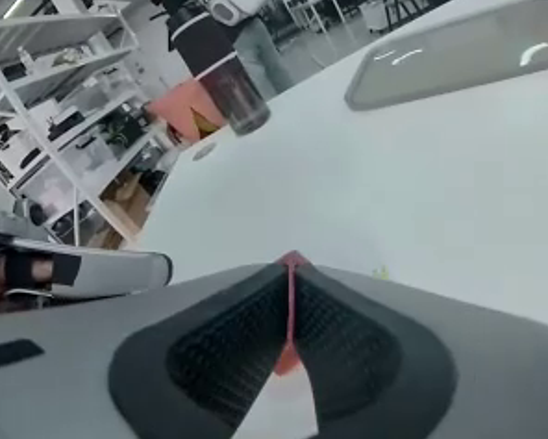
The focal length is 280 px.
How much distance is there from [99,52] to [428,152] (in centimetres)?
369.8

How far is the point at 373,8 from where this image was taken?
2589 mm

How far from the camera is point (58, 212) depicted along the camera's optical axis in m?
1.685

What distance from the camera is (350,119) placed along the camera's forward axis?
0.336 m

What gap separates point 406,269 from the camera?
17.5 cm

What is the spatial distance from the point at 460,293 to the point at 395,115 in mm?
217

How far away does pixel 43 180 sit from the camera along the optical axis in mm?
1522

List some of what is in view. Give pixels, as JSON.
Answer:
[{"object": "meat", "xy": [282, 354]}]

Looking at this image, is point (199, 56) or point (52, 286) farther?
point (199, 56)

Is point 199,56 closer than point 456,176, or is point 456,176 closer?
point 456,176

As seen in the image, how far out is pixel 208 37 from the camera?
0.383 meters

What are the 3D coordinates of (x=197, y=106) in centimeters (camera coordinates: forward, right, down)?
(159.6, -48.7, -67.1)

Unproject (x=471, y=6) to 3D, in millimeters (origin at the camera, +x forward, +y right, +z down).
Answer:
(362, 396, -390)

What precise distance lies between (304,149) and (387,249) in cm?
19.7

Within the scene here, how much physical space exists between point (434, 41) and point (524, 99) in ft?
0.777

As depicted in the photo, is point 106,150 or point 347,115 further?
point 106,150

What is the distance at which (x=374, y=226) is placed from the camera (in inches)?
8.34

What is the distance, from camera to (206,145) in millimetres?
581
